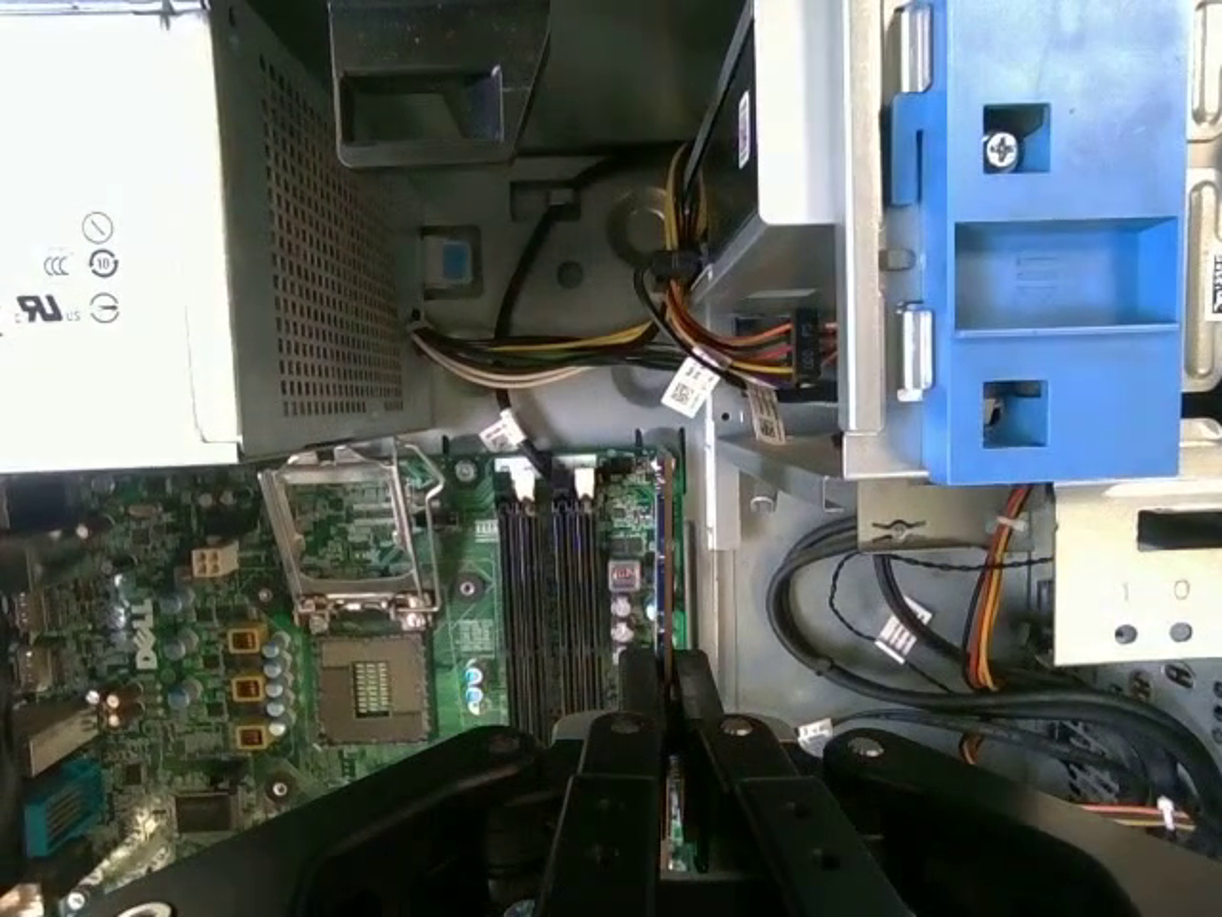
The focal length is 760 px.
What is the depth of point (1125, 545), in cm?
13.3
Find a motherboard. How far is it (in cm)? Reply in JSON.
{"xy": [243, 639], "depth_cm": 27.5}
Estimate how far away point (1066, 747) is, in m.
0.283
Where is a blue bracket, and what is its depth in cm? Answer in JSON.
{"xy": [1051, 243], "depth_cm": 12.6}
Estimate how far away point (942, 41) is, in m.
0.118
